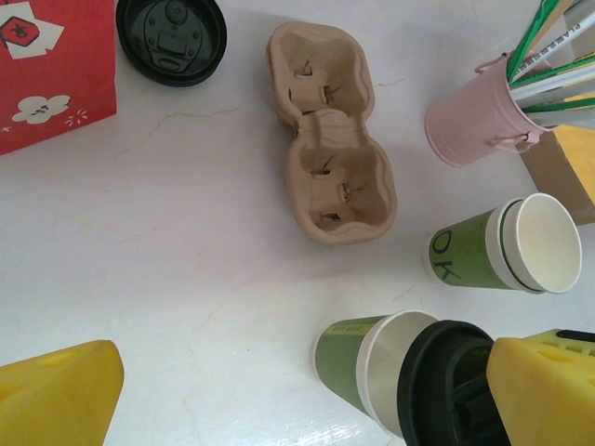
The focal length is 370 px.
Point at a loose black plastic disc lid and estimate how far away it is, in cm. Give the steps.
Position in the image: (172, 37)
Opposite edges: (121, 43), (226, 43)
Size in pixels = 226 − 121 = 105 px
True size ≈ 8.9 cm
Distance = focal length × true size ÷ size in pixels = 370 × 8.9 ÷ 105 = 31.4 cm
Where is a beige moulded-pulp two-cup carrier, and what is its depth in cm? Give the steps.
Position in the image: (330, 130)
Opposite edges: (312, 24), (352, 244)
Size in pixels = √((352 − 312)² + (244 − 24)²) = 224 px
True size ≈ 21.4 cm
Distance = focal length × true size ÷ size in pixels = 370 × 21.4 ÷ 224 = 35.3 cm
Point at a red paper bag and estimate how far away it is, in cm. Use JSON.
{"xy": [51, 65], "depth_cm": 21.3}
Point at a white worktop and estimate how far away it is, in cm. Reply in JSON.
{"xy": [187, 232], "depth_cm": 31.7}
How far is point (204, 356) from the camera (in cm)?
30.2
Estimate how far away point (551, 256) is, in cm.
33.3
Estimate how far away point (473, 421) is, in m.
0.19
